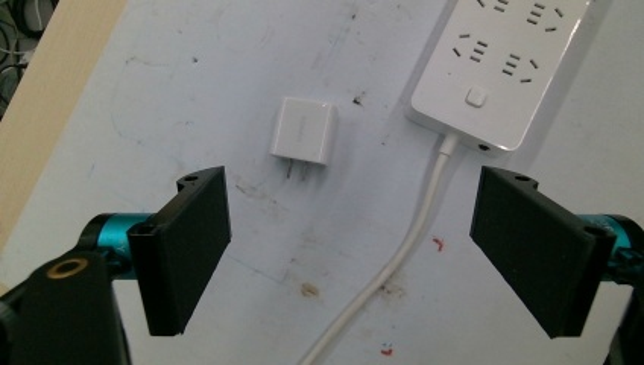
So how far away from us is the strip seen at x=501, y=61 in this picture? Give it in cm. 24.1 centimetres.
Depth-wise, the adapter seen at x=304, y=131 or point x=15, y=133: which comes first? The adapter seen at x=304, y=131.
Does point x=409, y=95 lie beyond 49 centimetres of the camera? No.
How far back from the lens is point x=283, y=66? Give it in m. 0.290 metres.
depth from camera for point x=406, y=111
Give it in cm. 27.1 centimetres.
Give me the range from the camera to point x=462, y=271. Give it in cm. 26.0 centimetres.
